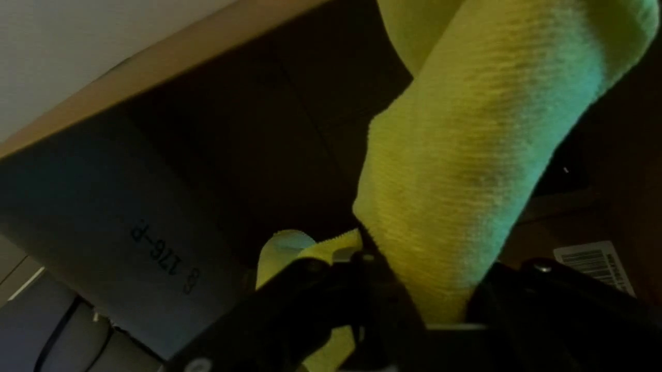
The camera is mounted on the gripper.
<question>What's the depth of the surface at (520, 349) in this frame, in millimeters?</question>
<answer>About 77 millimeters</answer>
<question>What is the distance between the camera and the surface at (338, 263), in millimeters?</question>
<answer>About 133 millimeters</answer>
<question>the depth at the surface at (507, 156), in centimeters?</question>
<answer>About 10.6 centimeters</answer>
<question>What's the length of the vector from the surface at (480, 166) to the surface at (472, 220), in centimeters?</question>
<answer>About 1.7 centimeters</answer>
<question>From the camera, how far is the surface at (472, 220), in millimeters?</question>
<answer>About 113 millimeters</answer>
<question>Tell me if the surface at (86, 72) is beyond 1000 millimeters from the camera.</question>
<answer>No</answer>
